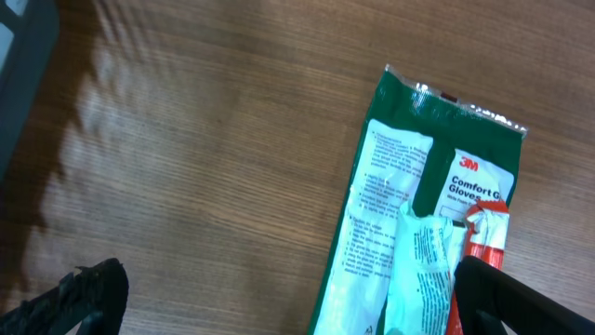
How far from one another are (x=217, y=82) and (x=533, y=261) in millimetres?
297

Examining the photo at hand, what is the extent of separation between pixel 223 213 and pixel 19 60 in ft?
0.537

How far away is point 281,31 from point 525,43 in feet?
0.753

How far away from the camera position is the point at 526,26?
0.282m

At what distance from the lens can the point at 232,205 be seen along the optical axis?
0.221 m

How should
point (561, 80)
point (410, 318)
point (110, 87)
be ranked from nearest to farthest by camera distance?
point (410, 318) → point (110, 87) → point (561, 80)

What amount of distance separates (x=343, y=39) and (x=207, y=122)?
0.430 feet

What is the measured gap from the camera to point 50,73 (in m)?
0.215

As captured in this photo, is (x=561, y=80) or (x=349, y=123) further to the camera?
(x=561, y=80)

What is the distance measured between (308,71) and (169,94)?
0.356 ft

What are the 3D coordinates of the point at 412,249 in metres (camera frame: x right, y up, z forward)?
(0.076, -0.054, 0.199)

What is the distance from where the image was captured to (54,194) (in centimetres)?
20.5

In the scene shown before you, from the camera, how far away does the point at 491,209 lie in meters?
0.207

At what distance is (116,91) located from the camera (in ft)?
0.721

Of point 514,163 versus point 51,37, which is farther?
point 514,163

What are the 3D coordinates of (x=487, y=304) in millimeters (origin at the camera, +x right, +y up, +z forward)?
(44, -32, 69)

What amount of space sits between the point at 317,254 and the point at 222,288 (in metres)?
0.072

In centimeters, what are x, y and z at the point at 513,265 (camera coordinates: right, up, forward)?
(17.9, -8.1, 24.7)

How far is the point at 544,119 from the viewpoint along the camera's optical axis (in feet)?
0.889

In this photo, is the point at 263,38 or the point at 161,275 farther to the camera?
the point at 263,38

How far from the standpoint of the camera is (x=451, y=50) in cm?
26.6

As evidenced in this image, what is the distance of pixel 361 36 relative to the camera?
0.255 meters

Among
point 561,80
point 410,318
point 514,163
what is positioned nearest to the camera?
point 410,318
